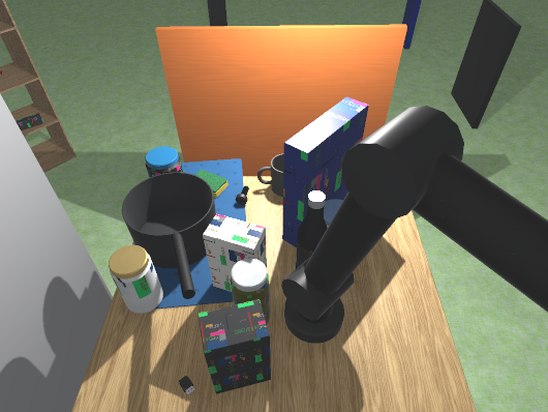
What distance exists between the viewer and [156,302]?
76.9cm

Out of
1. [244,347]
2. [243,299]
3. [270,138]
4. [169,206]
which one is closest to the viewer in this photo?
[244,347]

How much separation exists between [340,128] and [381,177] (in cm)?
39.0

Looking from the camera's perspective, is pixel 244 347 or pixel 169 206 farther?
pixel 169 206

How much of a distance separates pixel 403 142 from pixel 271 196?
0.665 meters

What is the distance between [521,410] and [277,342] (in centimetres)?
108.7

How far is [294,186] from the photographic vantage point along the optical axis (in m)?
0.774

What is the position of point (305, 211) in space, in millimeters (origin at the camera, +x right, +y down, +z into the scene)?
(66, 12, 806)

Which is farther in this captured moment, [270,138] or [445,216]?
[270,138]

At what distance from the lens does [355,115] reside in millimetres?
785

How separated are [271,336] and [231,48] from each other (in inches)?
32.18

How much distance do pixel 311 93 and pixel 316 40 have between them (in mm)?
163

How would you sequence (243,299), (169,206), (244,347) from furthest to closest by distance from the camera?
(169,206), (243,299), (244,347)

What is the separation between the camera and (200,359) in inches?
27.78

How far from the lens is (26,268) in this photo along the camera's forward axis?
102.6 cm

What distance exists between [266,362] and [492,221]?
419 millimetres

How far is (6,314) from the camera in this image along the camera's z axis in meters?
0.952

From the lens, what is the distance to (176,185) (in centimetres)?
93.5

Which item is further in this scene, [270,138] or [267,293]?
[270,138]

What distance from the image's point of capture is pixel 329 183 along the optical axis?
840 millimetres

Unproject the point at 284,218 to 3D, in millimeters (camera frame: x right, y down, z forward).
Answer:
(24, 29, 859)

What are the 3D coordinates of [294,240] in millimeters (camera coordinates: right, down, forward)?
(46, 80, 883)

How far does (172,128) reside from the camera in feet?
8.292
